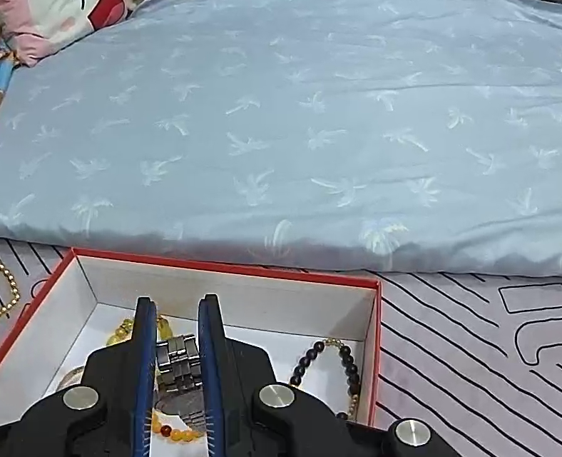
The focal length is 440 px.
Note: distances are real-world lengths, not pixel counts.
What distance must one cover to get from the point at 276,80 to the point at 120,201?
298 millimetres

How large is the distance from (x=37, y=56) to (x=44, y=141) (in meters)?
0.38

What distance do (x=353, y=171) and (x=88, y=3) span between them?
2.442ft

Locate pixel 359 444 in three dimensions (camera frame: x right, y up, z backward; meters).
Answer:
(0.017, -0.040, -0.076)

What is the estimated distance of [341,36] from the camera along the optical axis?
2.330ft

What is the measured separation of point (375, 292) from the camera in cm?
28.2

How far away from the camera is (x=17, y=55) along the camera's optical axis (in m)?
0.71

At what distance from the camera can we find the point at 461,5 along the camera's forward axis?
0.82 m

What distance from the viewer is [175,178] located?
423 mm

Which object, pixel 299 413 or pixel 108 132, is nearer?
pixel 299 413

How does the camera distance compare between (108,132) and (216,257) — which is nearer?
(216,257)

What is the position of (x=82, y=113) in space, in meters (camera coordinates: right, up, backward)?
(-0.264, 0.155, -0.539)

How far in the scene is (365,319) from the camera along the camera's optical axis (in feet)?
0.99

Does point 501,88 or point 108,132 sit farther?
point 501,88

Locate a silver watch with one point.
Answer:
(180, 366)

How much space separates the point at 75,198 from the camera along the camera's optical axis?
1.317 feet

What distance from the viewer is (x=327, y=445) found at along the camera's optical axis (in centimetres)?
6.9

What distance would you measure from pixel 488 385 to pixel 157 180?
347mm

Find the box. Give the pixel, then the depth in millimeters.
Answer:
(12, 345), 247 millimeters
